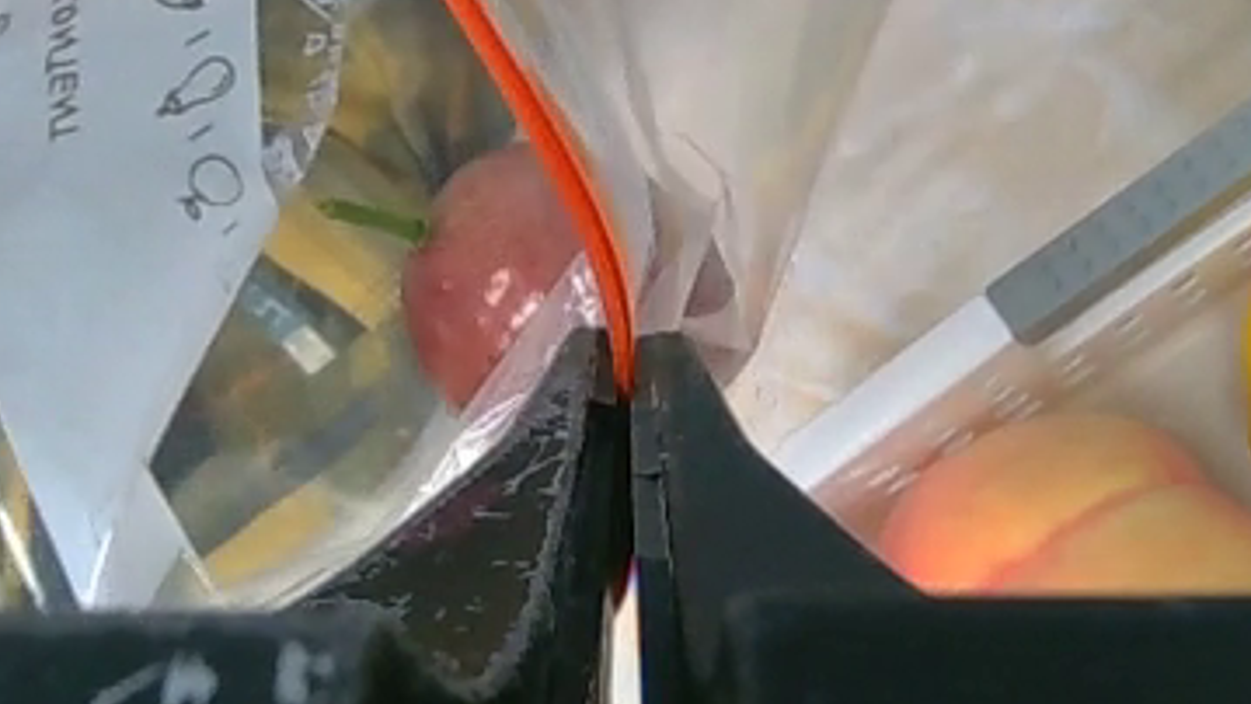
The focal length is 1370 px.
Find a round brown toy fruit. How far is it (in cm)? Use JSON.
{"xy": [1061, 507], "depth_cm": 25.3}
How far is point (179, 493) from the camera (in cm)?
40.5
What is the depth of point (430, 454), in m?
0.384
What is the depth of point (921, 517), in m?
0.269
